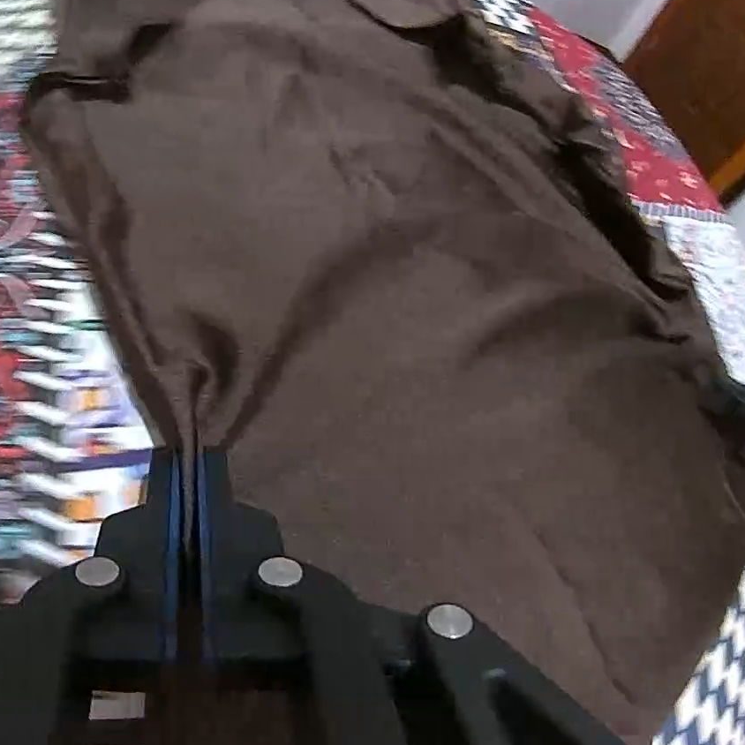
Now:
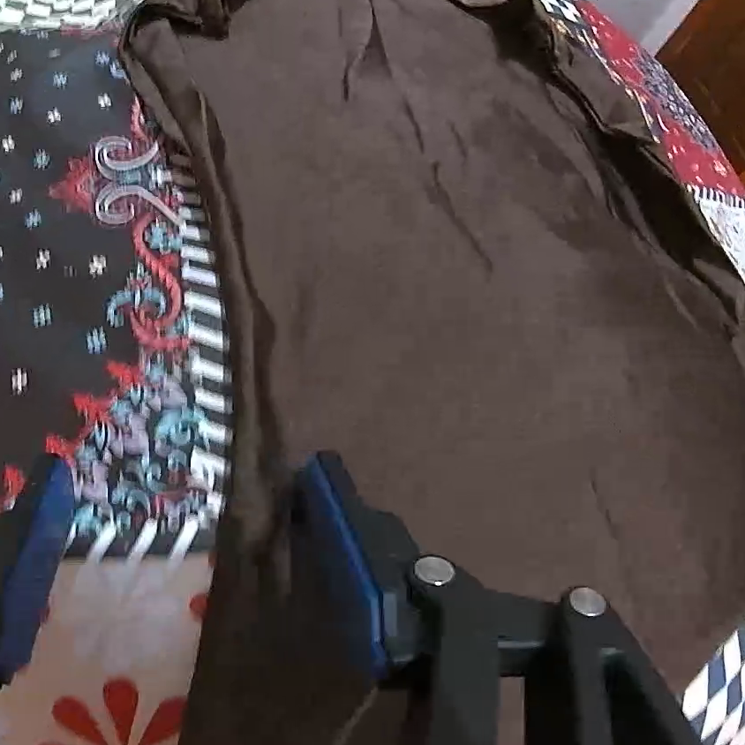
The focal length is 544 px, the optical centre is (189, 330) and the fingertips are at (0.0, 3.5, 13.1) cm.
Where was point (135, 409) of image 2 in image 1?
out of view
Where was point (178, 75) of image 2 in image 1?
[70, 151]
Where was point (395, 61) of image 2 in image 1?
[312, 98]
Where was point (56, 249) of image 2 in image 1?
out of view
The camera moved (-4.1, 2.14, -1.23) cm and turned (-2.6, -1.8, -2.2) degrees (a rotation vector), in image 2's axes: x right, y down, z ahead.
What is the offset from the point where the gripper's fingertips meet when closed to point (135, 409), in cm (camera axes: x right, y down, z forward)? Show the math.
In image 1: out of view, so can't triangulate
Depth ≈ 14.4 cm
Right of the camera = (x − centre x) × depth / focal length = (135 − 189) × 14.4 / 544 = -1.4 cm
Down from the camera = (y − centre y) × depth / focal length = (409 − 330) × 14.4 / 544 = 2.1 cm
From the fingertips = (right, down, depth) − fingertips = (-1.4, 2.1, 14.4) − (0.0, 3.5, 13.1) = (-1.4, -1.4, 1.3) cm
Would the fingertips close on that exact spot? no
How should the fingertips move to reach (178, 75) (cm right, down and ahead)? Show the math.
In image 1: (70, 151)
Lens distortion: too large to triangulate
Depth ≈ 20.8 cm
Right of the camera ≈ -0.4 cm
Down from the camera ≈ -10.6 cm
From the fingertips = (right, down, depth) − fingertips = (-0.4, -10.6, 20.8) − (0.0, 3.5, 13.1) = (-0.4, -14.1, 7.7) cm
Would the fingertips close on that exact spot? no
